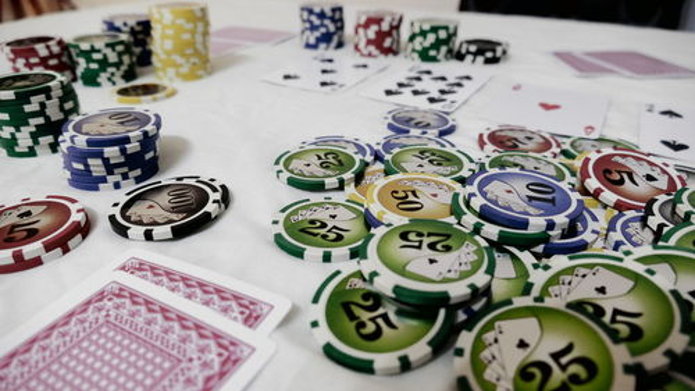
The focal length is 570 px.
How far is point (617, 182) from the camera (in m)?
0.20
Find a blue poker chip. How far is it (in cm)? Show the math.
Location: (523, 199)
Opposite edges: (464, 188), (583, 209)
Span in the image = √((583 − 464)² + (209 − 188)²) = 121 px
Actual span ≈ 3.9 cm
Distance = focal length × actual span / span in the image = 570 × 3.9 / 121 = 18.4 cm
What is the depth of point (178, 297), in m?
0.16
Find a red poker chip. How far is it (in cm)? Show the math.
Location: (627, 177)
Opposite edges: (580, 173), (684, 182)
Span in the image = √((684 − 580)² + (182 − 173)²) = 104 px
Actual span ≈ 3.8 cm
Distance = focal length × actual span / span in the image = 570 × 3.8 / 104 = 20.8 cm
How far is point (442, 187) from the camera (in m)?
0.20
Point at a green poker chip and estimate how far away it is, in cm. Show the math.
Location: (620, 302)
Opposite edges: (549, 262), (687, 341)
Span in the image = √((687 − 549)² + (341 − 262)²) = 159 px
Actual span ≈ 4.2 cm
Distance = focal length × actual span / span in the image = 570 × 4.2 / 159 = 15.1 cm
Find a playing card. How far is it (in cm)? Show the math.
Location: (207, 290)
Opposite edges: (118, 258), (284, 316)
Span in the image = √((284 − 118)² + (316 − 258)²) = 176 px
Actual span ≈ 5.0 cm
Distance = focal length × actual span / span in the image = 570 × 5.0 / 176 = 16.2 cm
